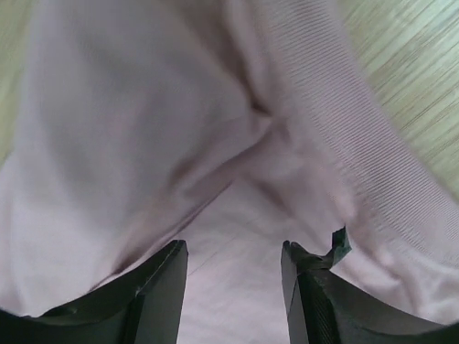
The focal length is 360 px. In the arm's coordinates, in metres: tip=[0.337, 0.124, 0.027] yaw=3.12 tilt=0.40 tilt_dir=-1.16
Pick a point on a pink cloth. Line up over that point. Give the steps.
Pink cloth: at (213, 119)
Where the gripper would land: (239, 236)
Error right in the image ≈ -0.010 m
Error up in the image ≈ 0.053 m
Image right, in the arm's axes = (cos(yaw), sin(yaw)) = (cos(3.12), sin(3.12)) = (-1.000, 0.022)
Image up, in the arm's axes = (-sin(yaw), cos(yaw)) = (-0.022, -1.000)
Move = error right × image right + error up × image up = -0.010 × (-1.000, 0.022) + 0.053 × (-0.022, -1.000) = (0.009, -0.053) m
Goal = tip + move = (0.337, 0.124) + (0.009, -0.053) = (0.346, 0.071) m
Length of the move = √(0.009² + (-0.053)²) = 0.054 m
Lined up before moving (within 0.02 m)? 0.054 ≥ 0.02, so no
